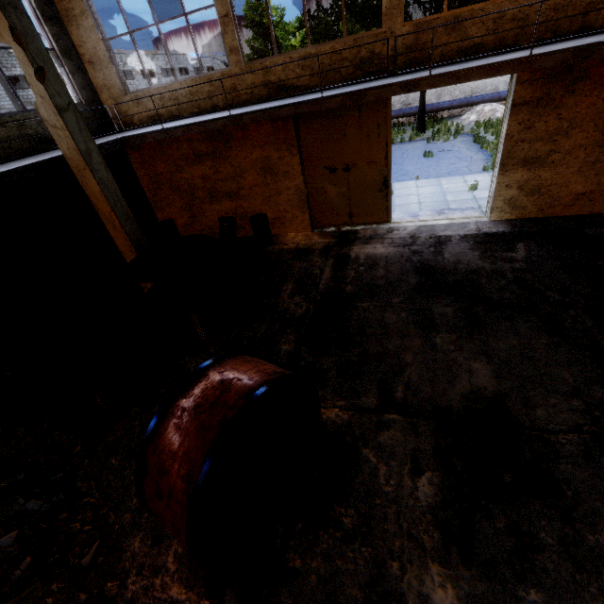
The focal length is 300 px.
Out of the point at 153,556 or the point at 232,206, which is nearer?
the point at 153,556

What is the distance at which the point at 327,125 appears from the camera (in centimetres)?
892

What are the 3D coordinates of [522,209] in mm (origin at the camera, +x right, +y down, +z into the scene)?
(6425, -2683, 8805)

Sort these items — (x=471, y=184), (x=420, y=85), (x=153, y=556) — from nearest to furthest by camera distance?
(x=153, y=556) → (x=420, y=85) → (x=471, y=184)

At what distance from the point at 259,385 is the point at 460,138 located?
22532 mm

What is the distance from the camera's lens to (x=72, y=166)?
20.6ft

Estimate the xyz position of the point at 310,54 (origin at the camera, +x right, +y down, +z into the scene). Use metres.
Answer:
(0.23, -6.37, 7.76)

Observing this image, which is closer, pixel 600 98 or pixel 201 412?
pixel 201 412

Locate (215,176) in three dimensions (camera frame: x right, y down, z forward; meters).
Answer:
(-2.98, -4.32, 10.42)

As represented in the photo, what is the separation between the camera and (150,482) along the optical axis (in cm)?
290

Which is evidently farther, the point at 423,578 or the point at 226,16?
the point at 226,16

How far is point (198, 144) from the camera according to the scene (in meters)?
9.88

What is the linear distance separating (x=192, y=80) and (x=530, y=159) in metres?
9.64

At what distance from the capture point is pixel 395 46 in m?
5.45

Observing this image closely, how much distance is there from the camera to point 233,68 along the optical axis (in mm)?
8352

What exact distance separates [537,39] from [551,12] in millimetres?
430

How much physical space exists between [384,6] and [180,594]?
1125 cm

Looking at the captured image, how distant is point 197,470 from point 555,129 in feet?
34.3

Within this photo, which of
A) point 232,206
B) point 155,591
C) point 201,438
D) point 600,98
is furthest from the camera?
point 232,206

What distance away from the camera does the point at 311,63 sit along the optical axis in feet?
25.8

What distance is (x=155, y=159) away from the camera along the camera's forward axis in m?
10.6

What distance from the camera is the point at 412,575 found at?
3.24m

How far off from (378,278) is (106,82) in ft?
33.8
